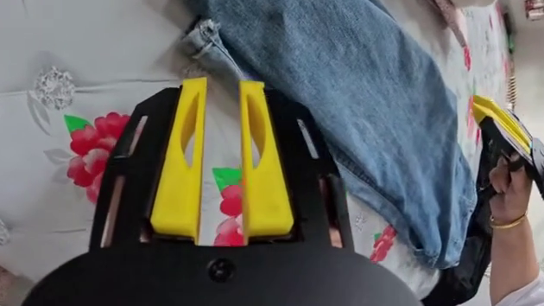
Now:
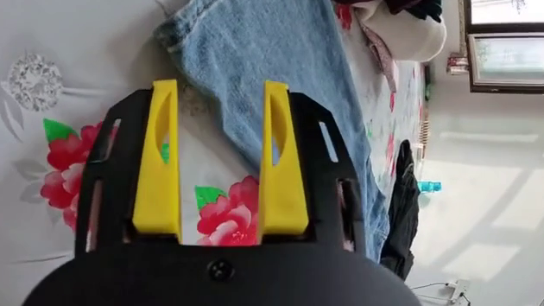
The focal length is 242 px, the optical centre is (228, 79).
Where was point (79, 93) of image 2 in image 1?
[90, 90]
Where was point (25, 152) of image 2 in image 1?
[53, 143]
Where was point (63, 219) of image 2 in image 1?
[87, 197]
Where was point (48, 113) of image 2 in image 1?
[67, 110]
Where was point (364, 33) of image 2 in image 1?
out of view
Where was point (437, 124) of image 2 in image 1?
[524, 79]
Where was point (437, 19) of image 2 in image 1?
out of view
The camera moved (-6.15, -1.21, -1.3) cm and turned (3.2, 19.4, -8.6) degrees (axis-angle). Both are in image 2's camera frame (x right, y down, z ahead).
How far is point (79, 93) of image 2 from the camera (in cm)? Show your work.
Same point in image 1: (90, 90)
Lens distortion: too large to triangulate
Depth by eye ≈ 13.5 cm
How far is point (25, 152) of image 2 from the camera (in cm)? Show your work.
Same point in image 1: (53, 143)
Lens distortion: too large to triangulate
Depth by eye ≈ 10.9 cm
